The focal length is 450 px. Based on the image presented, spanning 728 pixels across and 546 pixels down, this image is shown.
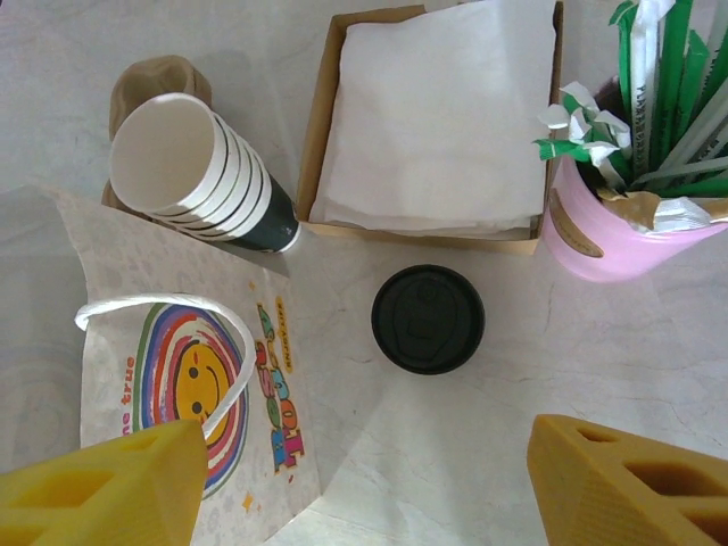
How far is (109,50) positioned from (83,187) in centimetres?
19.4

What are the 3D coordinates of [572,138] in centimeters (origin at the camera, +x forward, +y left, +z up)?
(21.0, -10.1, 6.5)

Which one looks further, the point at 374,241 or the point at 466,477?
the point at 374,241

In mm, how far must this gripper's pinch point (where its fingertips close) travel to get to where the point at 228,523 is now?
219

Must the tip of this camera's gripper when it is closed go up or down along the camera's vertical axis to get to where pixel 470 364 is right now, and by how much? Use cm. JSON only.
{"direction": "down", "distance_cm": 4.5}

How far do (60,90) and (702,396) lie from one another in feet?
2.630

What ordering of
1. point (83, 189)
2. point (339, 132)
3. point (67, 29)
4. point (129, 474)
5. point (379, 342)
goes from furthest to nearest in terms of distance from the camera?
1. point (67, 29)
2. point (83, 189)
3. point (339, 132)
4. point (379, 342)
5. point (129, 474)

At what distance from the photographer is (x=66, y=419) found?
302 mm

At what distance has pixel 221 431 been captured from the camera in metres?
0.266

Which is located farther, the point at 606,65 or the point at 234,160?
the point at 606,65

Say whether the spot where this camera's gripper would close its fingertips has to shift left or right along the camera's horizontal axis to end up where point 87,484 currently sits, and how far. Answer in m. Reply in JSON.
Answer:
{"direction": "left", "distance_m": 0.045}

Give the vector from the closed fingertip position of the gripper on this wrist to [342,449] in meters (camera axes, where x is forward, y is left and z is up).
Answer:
(0.318, 0.016, -0.126)

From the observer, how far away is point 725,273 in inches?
13.98

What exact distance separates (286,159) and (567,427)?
44.7 cm

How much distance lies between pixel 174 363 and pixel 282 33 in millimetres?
436

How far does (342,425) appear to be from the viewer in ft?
1.362

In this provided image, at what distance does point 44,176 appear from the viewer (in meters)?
0.582

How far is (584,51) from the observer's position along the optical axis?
1.378 ft

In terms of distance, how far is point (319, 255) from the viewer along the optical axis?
17.88 inches

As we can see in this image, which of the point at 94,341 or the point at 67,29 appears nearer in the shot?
the point at 94,341

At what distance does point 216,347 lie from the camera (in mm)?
282

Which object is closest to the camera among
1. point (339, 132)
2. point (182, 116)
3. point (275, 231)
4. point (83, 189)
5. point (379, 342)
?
point (182, 116)

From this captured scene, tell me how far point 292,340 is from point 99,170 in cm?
35.2

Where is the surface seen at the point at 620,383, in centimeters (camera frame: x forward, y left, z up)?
(36.1, -21.3, -8.9)

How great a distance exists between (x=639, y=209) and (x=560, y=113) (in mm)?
59

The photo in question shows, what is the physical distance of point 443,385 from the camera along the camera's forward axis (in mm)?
398

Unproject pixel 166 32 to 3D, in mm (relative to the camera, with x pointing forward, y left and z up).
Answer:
(571, 248, 313)
